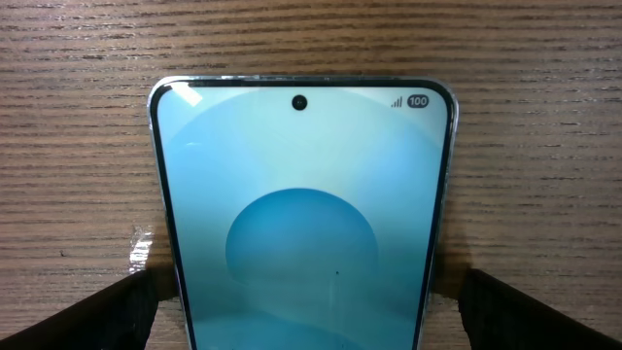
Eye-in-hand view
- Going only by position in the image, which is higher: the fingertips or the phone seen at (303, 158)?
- the phone seen at (303, 158)
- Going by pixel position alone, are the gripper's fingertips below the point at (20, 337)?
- no
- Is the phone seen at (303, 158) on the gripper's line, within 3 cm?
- no
